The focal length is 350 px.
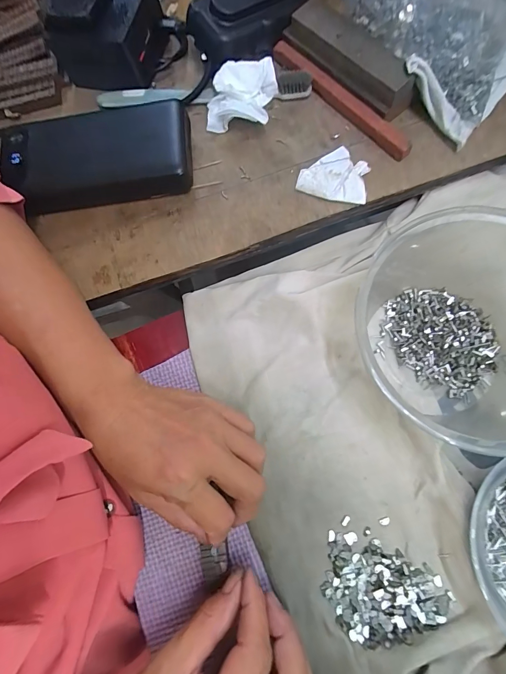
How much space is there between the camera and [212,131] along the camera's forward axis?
295mm

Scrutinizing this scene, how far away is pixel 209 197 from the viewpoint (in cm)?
28.4

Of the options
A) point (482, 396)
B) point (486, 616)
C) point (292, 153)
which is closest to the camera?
point (486, 616)

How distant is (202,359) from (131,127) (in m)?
0.191

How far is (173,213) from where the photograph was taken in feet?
0.932

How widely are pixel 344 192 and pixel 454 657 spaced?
0.314 meters

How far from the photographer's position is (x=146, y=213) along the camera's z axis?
28.7 cm

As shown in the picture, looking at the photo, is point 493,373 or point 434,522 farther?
point 493,373

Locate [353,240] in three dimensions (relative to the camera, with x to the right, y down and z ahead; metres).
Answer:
(0.086, -0.082, 0.298)

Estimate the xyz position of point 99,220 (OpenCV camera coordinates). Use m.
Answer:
(-0.128, -0.098, 0.290)

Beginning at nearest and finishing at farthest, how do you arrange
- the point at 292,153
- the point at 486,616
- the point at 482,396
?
1. the point at 486,616
2. the point at 482,396
3. the point at 292,153

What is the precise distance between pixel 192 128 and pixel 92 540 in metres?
0.311

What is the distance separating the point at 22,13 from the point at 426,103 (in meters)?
0.390

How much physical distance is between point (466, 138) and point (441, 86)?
4.2 cm

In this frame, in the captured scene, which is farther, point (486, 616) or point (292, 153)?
point (292, 153)

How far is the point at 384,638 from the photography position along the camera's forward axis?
0.218 metres

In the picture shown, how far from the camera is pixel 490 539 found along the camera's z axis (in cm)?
21.2

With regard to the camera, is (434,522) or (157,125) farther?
(157,125)

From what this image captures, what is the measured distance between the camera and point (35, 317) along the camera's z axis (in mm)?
223

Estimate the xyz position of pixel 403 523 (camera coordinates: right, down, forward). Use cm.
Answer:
(10.2, 12.7, 23.6)

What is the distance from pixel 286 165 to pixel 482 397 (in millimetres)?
235

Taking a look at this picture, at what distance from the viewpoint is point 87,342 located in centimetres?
23.6

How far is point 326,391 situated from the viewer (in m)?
0.260
